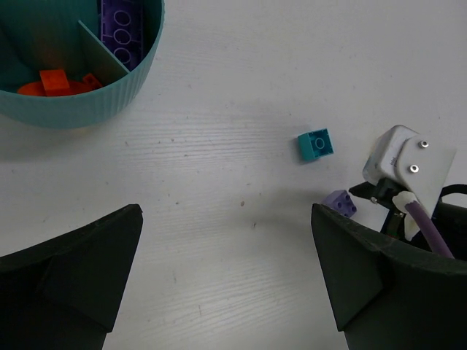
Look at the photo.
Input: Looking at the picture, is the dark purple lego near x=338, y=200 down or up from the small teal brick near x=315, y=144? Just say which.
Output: down
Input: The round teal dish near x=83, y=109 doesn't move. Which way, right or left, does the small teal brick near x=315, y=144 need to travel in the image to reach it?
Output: left
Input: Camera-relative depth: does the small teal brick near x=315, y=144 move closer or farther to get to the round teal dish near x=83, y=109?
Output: closer
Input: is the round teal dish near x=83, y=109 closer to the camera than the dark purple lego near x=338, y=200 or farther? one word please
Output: closer
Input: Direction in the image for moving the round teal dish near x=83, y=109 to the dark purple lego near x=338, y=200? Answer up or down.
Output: down
